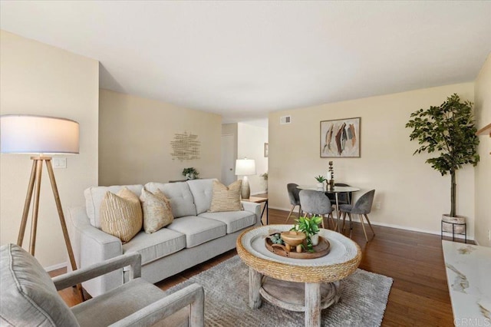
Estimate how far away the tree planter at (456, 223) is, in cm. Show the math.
Edges: (441, 224), (465, 224)
Actual size ~ 33.9 cm
Size in pixels = 465 - 441 = 24 px
Focal length ~ 230 px
Distance = focal length * actual size / size in pixels = 230 * 33.9 / 24 = 324.9 cm
